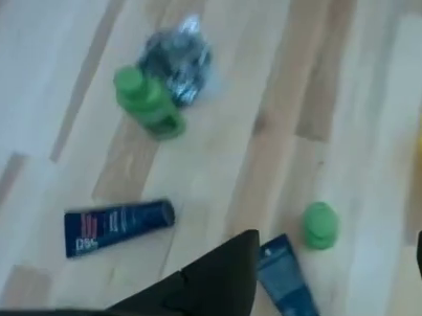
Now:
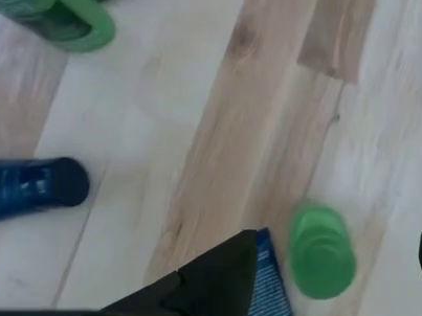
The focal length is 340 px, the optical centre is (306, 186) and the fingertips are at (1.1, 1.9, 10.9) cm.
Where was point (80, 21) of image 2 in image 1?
[172, 122]
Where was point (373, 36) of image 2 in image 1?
[337, 116]
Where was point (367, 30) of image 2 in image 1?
[332, 114]
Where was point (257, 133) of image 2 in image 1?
[274, 177]
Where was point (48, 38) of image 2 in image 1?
[156, 134]
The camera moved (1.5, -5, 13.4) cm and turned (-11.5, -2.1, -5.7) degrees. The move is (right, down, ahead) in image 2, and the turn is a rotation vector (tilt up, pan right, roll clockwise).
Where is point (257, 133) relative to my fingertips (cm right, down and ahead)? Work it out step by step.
Match in image 1: (274, 177)
Lens distortion: small
With the camera's turn undone = (274, 177) rotated by (11.5, 2.1, 5.7) degrees = (290, 105)
Shift in x = 290 − 257 = 33 px
Pixels from centre = 290 − 306 = -16 px
Depth = (focal length × move right − pixels from centre × move ahead) / shift = (340 × 1.5 − (-16) × 13.4) / 33 = (510 − (-214.4)) / 33 = 724.4 / 33 = 22.0 cm
Right of the camera = (x − centre x) × depth / focal length = (257 − 306) × 22.0 / 340 = -3.2 cm
Down from the camera = (y − centre y) × depth / focal length = (133 − 186) × 22.0 / 340 = -3.4 cm
From the fingertips = (right, down, depth) − fingertips = (-3.2, -3.4, 22.0) − (1.1, 1.9, 10.9) = (-4.3, -5.3, 11.1) cm
Between the fingers? no
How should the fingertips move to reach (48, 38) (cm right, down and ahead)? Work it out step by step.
Match in image 1: (156, 134)
Lens distortion: small
With the camera's turn undone = (156, 134) rotated by (11.5, 2.1, 5.7) degrees = (172, 47)
Shift in x = 172 − 48 = 124 px
Pixels from centre = 172 − 306 = -134 px
Depth = (focal length × move right − pixels from centre × move ahead) / shift = (340 × 1.5 − (-134) × 13.4) / 124 = (510 − (-1795.6)) / 124 = 2305.6 / 124 = 18.6 cm
Right of the camera ≈ -14.3 cm
Down from the camera ≈ -8.2 cm
From the fingertips = (right, down, depth) − fingertips = (-14.3, -8.2, 18.6) − (1.1, 1.9, 10.9) = (-15.4, -10.1, 7.7) cm
Between the fingers? no
